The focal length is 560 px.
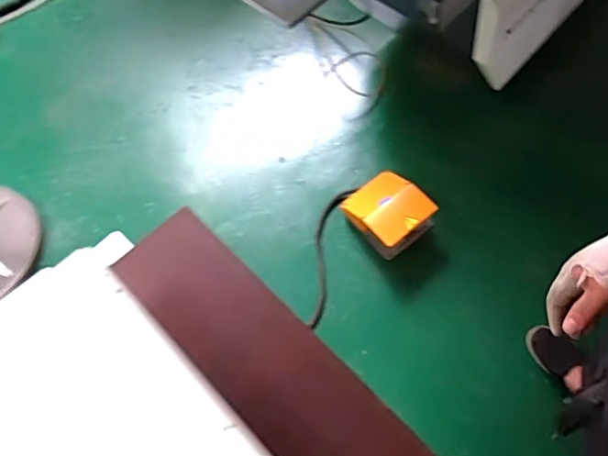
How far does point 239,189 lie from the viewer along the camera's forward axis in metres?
1.714

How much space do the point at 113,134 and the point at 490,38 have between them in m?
1.198

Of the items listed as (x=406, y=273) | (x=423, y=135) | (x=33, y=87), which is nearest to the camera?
(x=406, y=273)

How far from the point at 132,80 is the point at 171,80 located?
0.398 feet

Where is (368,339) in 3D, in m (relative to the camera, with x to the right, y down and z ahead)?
(0.178, 0.298, 1.493)

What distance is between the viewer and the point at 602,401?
0.508m

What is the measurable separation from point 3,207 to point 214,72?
76.5 cm

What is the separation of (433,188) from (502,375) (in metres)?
0.580

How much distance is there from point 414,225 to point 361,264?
204 mm

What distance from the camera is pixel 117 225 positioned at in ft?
5.857

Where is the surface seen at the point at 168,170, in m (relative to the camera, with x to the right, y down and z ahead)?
(-0.400, -0.178, 1.781)

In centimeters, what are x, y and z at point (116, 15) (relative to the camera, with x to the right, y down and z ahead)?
(-67.9, -79.5, 219.3)

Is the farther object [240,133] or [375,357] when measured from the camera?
[240,133]

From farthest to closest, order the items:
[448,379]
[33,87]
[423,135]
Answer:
[33,87] → [423,135] → [448,379]

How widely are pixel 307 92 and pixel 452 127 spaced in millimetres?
499

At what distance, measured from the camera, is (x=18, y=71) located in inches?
85.34

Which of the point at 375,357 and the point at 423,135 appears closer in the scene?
the point at 375,357

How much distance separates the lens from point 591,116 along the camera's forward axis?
177.0 cm

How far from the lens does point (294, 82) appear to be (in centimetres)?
189.3

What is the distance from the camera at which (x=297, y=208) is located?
1.670 m

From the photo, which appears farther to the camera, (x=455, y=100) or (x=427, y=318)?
(x=455, y=100)

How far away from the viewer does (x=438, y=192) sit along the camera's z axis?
164.9cm

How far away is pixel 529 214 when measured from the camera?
1.628 meters
